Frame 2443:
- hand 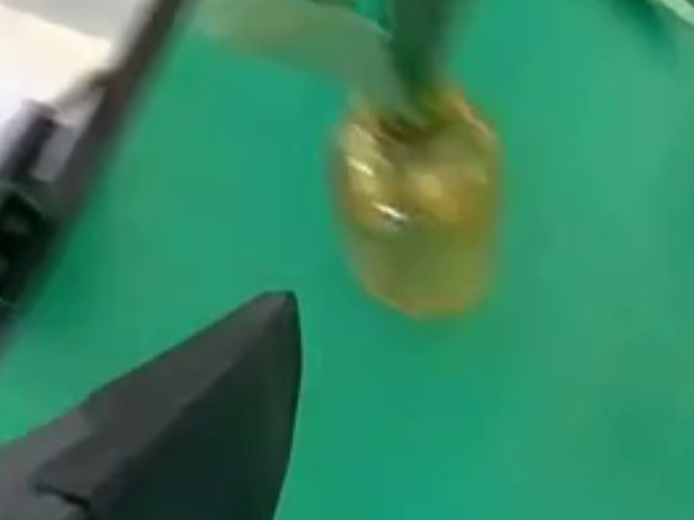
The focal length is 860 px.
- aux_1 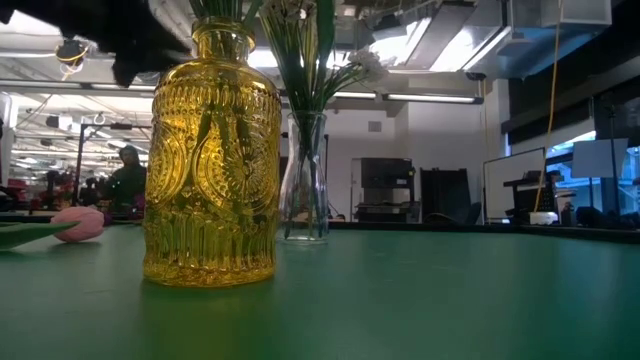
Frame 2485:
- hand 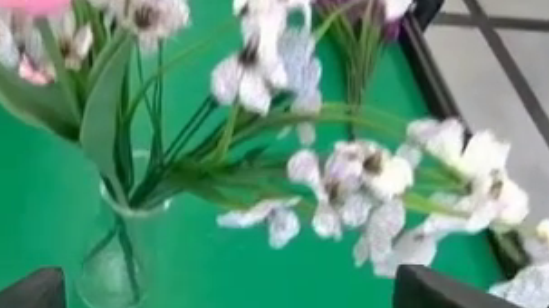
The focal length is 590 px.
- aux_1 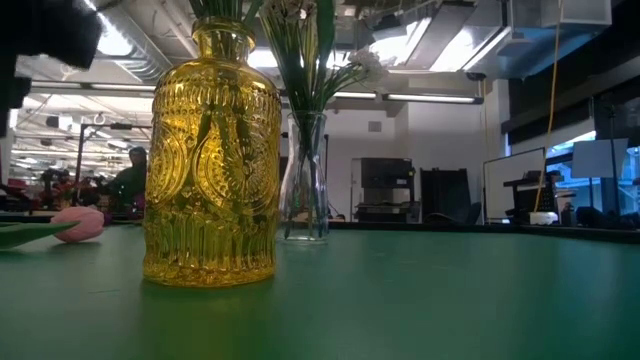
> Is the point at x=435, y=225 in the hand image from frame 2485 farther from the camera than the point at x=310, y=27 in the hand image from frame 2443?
yes
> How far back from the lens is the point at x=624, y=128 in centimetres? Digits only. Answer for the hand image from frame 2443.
41.4
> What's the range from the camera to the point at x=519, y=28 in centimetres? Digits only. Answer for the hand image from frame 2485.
263.4
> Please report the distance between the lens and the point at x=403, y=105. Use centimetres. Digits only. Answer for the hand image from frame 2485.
68.4
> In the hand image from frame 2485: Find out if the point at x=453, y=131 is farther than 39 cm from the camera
no
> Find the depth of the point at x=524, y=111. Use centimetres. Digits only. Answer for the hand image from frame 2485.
231.0
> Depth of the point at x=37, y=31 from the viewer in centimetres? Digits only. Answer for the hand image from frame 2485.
22.7
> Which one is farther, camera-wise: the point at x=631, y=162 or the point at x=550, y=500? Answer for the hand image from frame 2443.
point at x=631, y=162
